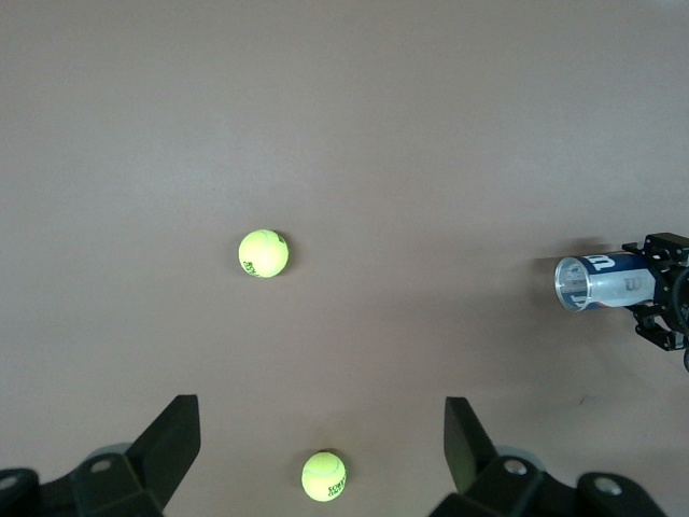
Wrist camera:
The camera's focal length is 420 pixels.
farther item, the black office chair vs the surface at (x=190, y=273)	black office chair not visible
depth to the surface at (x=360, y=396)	658 millimeters
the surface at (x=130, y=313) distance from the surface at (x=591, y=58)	771 millimeters
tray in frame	false
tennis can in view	true
